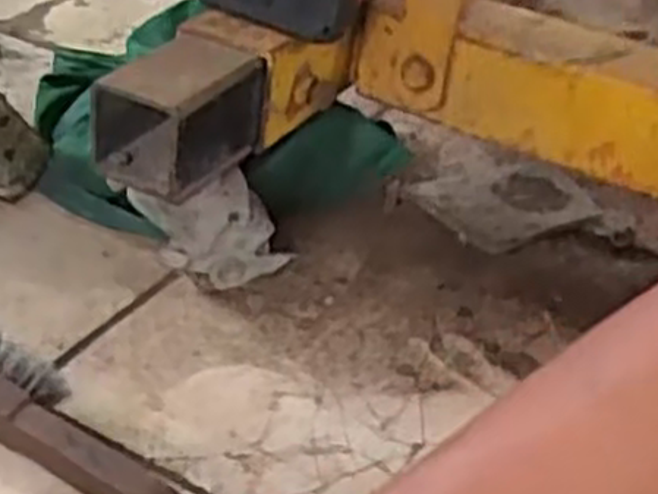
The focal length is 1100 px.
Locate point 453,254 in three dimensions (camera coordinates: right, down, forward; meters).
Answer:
(0.090, 0.005, 0.826)

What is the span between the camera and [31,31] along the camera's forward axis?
43.19 inches

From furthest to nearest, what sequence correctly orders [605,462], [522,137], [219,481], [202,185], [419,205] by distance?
[419,205]
[522,137]
[202,185]
[219,481]
[605,462]

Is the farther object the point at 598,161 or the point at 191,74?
the point at 598,161

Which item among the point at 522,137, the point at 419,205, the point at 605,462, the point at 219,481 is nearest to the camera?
the point at 605,462

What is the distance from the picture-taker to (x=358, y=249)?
2.660 feet

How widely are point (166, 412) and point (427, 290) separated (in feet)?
0.75

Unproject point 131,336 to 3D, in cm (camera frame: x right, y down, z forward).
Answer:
(-12.7, 5.8, 69.9)

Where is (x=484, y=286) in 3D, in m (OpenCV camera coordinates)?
(0.108, 0.028, 0.799)

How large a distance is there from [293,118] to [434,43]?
0.389 ft

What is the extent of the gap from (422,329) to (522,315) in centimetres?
7.0

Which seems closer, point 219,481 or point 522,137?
point 219,481

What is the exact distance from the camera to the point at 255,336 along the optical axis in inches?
28.19

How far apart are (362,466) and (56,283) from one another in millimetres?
245

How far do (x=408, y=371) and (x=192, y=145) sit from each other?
0.20 metres

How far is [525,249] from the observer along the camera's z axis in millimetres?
849

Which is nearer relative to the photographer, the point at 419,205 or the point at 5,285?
the point at 5,285

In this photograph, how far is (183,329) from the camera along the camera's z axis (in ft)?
2.34

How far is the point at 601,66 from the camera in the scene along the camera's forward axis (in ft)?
2.38

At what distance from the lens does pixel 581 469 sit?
13.56 inches

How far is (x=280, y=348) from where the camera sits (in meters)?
0.71

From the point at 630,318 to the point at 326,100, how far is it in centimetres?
42.3

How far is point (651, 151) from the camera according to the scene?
0.70 metres
